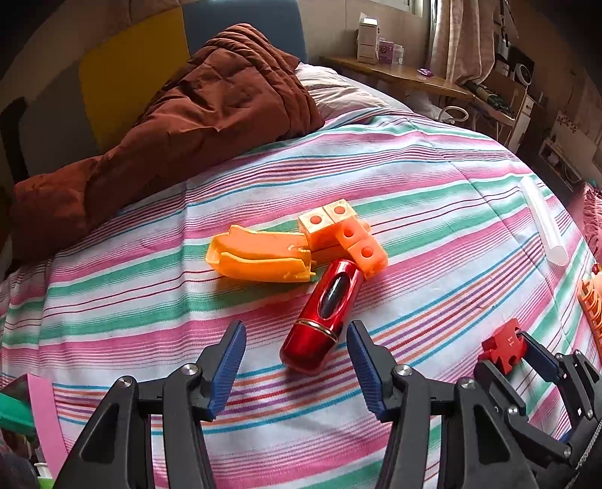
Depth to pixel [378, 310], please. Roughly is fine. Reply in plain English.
Looking through the camera, pixel [378, 310] is about 0.14 meters away.
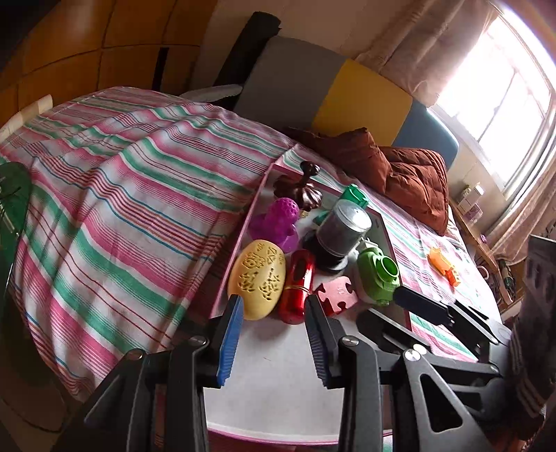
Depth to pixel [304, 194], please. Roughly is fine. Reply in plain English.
Looking through the camera, pixel [304, 194] is about 0.24 meters away.
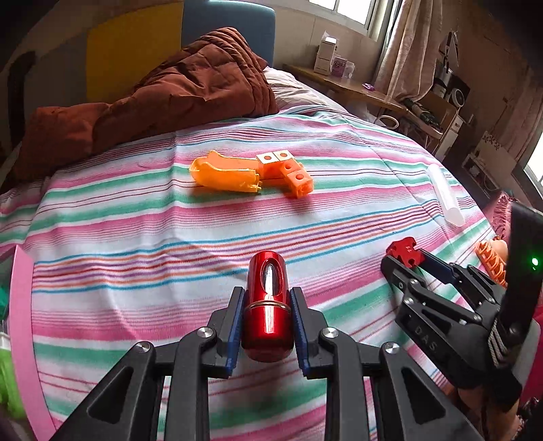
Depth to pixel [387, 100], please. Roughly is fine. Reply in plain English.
Looking through the camera, pixel [387, 100] is about 0.73 meters away.
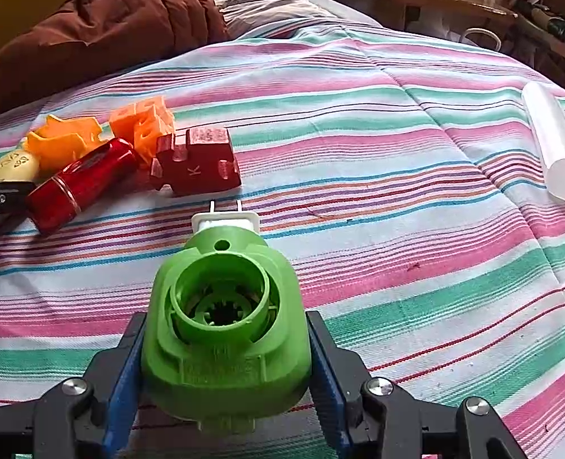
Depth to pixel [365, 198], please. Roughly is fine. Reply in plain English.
Looking through the camera, pixel [365, 198] is about 0.18 meters away.
